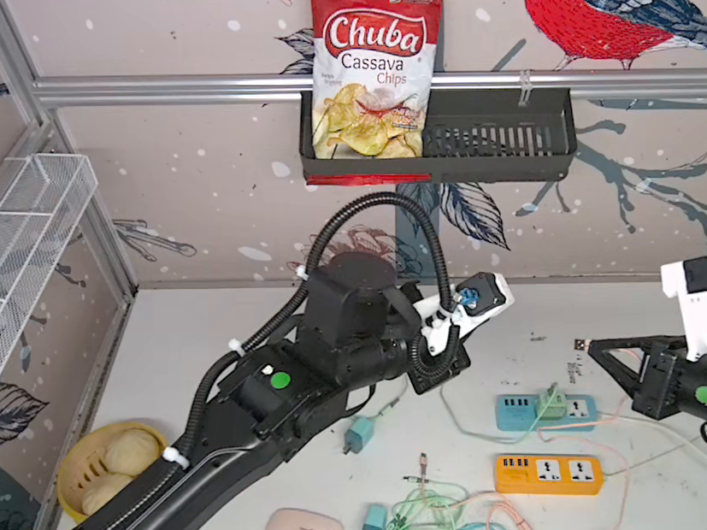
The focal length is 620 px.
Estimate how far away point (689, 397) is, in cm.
54.8
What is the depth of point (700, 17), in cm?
90.2
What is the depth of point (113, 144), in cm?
104.6
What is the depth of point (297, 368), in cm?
50.0
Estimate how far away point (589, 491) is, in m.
0.94
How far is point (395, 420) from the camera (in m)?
1.02
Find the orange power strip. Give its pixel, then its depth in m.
(564, 475), 0.931 m
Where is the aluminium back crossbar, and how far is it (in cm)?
(438, 80), 95.3 cm
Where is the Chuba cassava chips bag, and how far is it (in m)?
(374, 44), 0.845 m
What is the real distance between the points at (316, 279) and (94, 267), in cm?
86.7
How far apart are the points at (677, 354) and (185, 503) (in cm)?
41.5
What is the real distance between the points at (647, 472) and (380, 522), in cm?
42.9
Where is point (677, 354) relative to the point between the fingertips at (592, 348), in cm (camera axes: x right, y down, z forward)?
3.8, 0.3, -10.7
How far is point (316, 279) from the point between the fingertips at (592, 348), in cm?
31.1
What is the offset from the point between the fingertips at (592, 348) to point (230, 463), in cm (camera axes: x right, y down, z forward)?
-32.5, 8.1, -18.3
